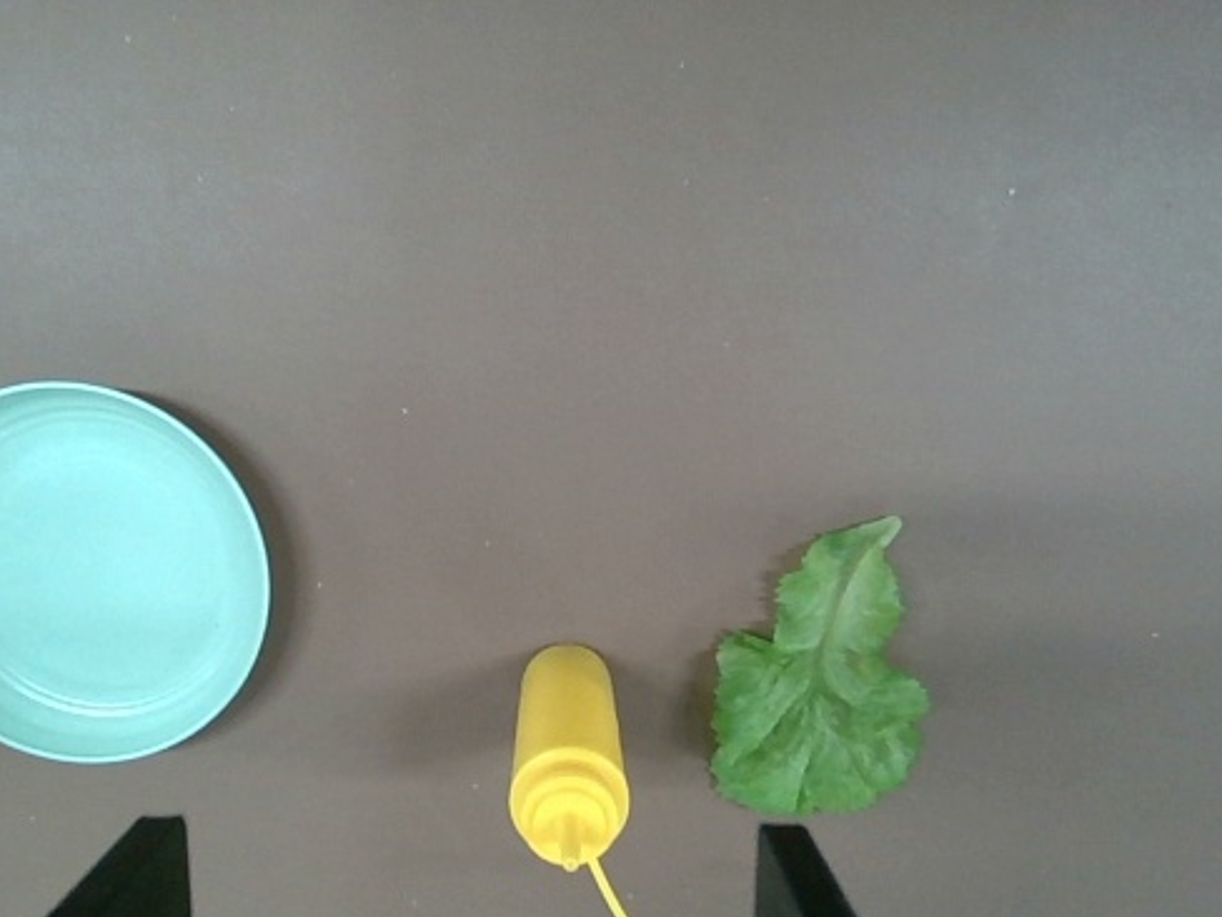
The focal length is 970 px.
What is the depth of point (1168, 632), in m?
0.506
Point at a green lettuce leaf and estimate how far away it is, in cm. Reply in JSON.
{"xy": [817, 690], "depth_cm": 50.3}
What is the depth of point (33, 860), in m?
0.541
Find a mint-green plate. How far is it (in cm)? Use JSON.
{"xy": [73, 567], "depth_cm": 50.5}
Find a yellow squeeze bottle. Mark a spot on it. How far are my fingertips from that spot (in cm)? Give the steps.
Where the fingertips would meet: at (480, 845), depth ≈ 16.4 cm
Yellow squeeze bottle: at (569, 752), depth ≈ 38.3 cm
Ahead = object depth - fingertip depth = 38.3 - 16.4 = 21.9 cm
Right of the fingertips ≈ 2.1 cm
Down from the fingertips ≈ 4.3 cm
Total distance = sqrt(ahead^2 + right^2 + down^2) = sqrt(21.9^2 + 2.1^2 + 4.3^2) = 22.4 cm
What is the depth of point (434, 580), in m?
0.508
